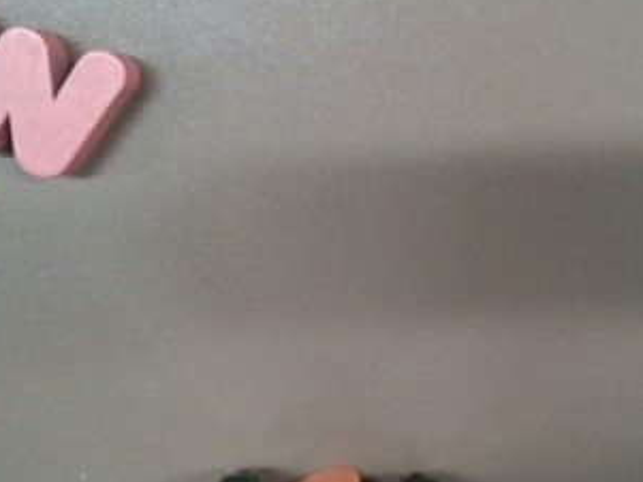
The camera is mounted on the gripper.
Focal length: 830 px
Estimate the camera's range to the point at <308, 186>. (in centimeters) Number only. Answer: 15.0
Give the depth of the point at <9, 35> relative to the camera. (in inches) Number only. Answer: 5.6
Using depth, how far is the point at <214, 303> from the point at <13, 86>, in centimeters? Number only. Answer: 5.1
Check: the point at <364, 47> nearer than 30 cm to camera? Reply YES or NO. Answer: YES
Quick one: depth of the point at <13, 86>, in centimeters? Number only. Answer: 14.4
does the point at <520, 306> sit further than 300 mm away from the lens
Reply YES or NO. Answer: NO
